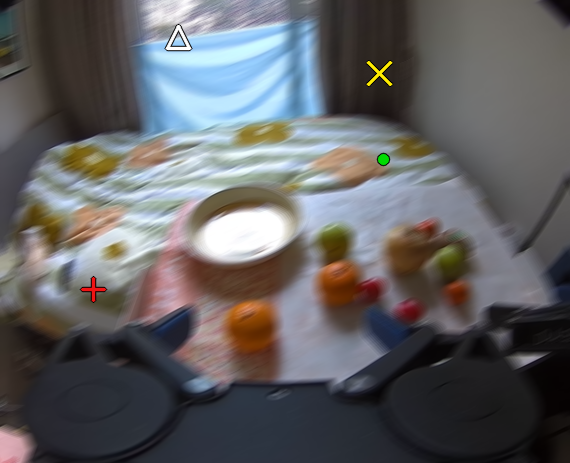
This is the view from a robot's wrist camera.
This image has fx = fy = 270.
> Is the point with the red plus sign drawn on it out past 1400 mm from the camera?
no
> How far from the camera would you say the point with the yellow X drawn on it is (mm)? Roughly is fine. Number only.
1270
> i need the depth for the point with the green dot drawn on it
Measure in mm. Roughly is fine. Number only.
987
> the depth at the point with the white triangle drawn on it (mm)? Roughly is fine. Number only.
1126
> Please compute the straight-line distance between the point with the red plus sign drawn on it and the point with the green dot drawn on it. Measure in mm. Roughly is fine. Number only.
1132
